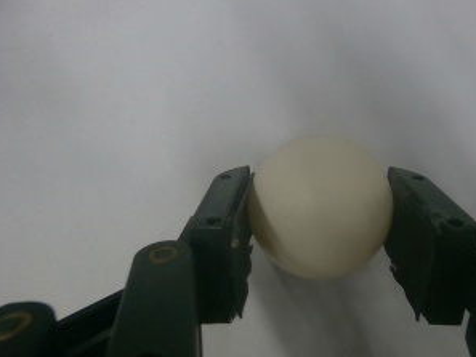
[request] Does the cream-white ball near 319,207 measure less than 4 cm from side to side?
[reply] yes
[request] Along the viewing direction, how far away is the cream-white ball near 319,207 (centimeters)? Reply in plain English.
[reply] Looking through the camera, the cream-white ball near 319,207 is about 7.2 cm away.
